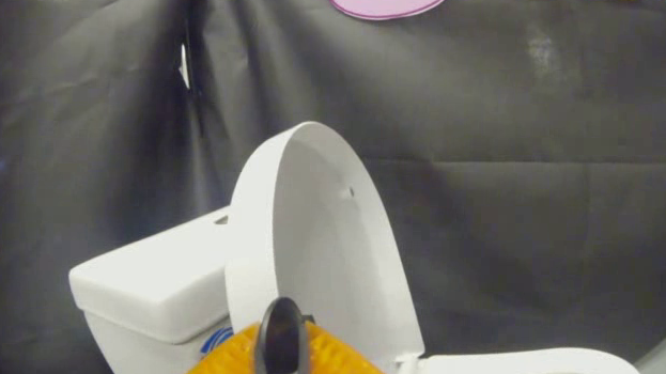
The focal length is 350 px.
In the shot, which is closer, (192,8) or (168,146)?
(168,146)

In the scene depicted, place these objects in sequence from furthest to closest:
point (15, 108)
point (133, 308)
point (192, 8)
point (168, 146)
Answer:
1. point (192, 8)
2. point (168, 146)
3. point (15, 108)
4. point (133, 308)

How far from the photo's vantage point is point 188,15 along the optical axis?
0.62 m

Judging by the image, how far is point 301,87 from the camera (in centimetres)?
71.9

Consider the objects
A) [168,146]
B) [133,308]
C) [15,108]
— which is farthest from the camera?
[168,146]

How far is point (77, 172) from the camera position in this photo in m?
0.42

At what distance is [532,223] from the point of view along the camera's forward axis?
610mm

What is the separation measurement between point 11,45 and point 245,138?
0.50 meters

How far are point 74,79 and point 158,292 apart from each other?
48.2cm

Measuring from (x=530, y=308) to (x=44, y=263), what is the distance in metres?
0.90

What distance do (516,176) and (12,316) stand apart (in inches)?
35.37

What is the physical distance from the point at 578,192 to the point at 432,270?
0.36 metres

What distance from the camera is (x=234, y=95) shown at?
66.0 centimetres

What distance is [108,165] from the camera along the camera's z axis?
456 millimetres

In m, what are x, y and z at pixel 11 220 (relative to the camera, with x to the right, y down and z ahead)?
(-0.450, 0.053, 0.338)

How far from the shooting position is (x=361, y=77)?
2.240ft

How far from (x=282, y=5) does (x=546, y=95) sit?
60.0 centimetres

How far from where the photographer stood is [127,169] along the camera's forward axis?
0.48 m

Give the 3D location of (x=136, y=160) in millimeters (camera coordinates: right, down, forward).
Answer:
(-313, -50, 498)

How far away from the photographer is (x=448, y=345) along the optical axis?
717mm

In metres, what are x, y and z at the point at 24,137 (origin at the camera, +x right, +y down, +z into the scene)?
(-0.446, -0.090, 0.361)

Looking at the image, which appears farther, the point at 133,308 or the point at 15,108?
the point at 15,108

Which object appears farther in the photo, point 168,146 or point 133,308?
point 168,146
